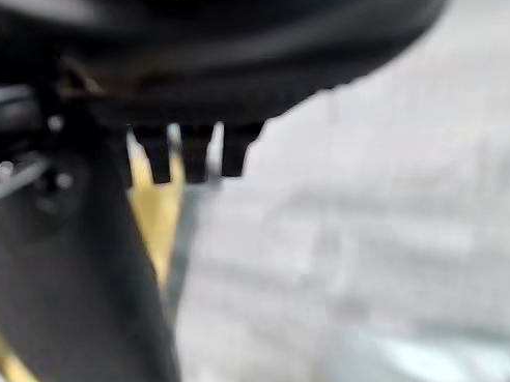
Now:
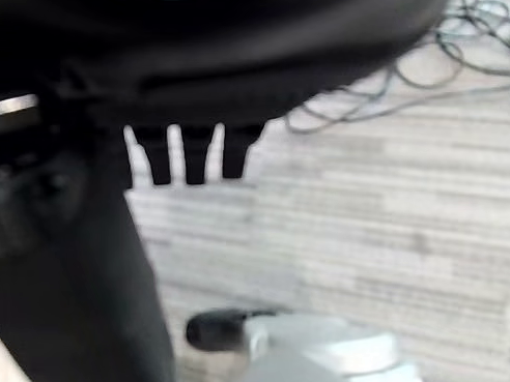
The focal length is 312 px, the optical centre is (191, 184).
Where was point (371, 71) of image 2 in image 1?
on the gripper
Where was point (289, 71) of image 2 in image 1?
on the gripper
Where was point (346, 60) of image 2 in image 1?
on the gripper
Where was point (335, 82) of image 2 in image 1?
on the gripper
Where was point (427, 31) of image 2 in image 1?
on the gripper
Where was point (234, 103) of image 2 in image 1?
on the gripper
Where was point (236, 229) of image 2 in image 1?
[314, 131]
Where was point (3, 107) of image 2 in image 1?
moved
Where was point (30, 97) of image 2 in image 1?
moved
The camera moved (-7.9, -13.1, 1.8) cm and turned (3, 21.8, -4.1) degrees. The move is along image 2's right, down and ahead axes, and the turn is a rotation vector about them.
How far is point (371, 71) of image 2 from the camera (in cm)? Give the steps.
Match in image 1: it moves with the camera, so can't triangulate
Estimated depth ≈ 6.4 cm
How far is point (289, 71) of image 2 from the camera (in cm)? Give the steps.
Match in image 1: it moves with the camera, so can't triangulate
Estimated depth ≈ 5.9 cm
